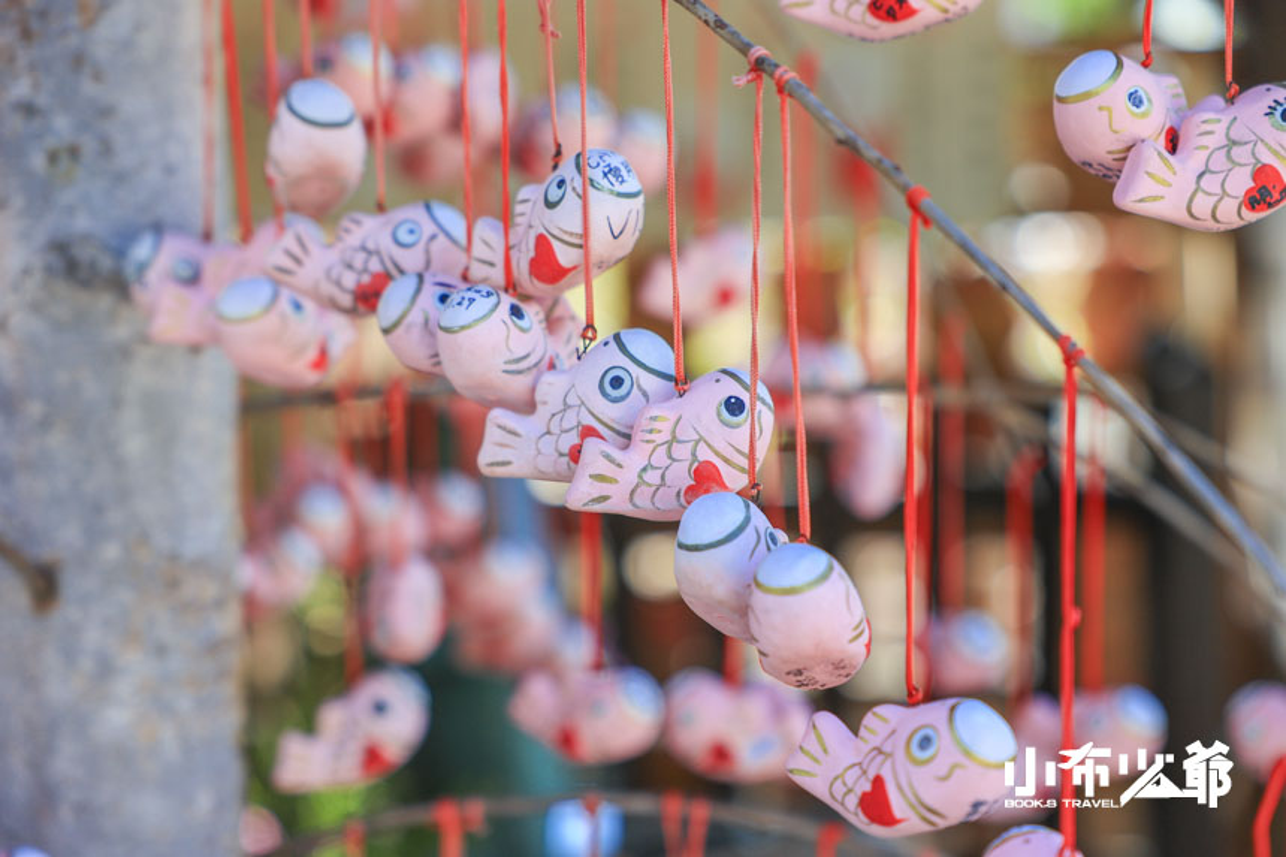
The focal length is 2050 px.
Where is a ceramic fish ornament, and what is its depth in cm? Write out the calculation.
Location: (906, 765)
Edges: (787, 773), (1011, 759)
Apparent span = √((1011 - 787)² + (773 - 759)²) = 224 px
Physical span ≈ 5.5 cm
Depth = focal length · physical span / apparent span = 2050 · 5.5 / 224 = 50.3 cm
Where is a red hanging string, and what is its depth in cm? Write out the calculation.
Location: (911, 428)
Edges: (911, 702), (915, 186)
Apparent span = √((915 - 911)² + (702 - 186)²) = 516 px
Physical span ≈ 12.6 cm
Depth = focal length · physical span / apparent span = 2050 · 12.6 / 516 = 50.1 cm
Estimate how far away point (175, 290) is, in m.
0.637
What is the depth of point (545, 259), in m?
0.532
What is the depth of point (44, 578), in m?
0.656
